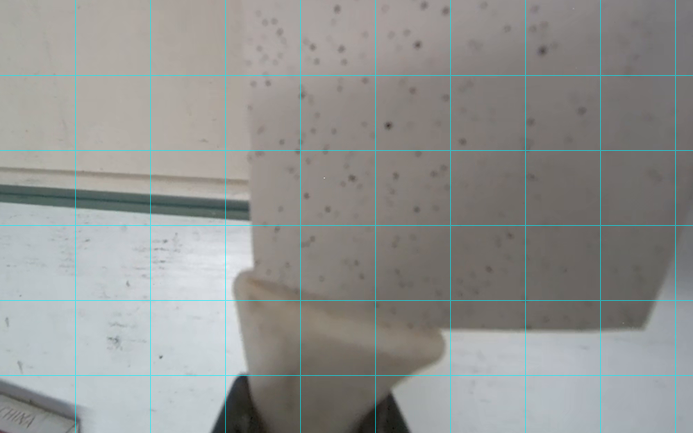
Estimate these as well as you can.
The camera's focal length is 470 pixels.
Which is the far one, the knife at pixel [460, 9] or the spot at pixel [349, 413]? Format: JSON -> {"answer": "spot at pixel [349, 413]"}
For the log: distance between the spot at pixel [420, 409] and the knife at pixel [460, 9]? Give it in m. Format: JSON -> {"answer_m": 0.130}
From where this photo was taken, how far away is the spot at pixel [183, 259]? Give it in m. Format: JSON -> {"answer_m": 0.161}
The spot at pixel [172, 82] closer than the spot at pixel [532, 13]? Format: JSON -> {"answer": false}
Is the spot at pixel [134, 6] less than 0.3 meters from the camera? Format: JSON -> {"answer": true}
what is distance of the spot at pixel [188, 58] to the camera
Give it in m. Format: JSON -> {"answer_m": 0.135}
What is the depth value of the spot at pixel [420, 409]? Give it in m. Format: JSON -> {"answer_m": 0.163}
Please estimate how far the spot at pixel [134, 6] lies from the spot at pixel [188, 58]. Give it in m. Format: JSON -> {"answer_m": 0.024}
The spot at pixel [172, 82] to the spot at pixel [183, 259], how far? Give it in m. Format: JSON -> {"answer_m": 0.057}
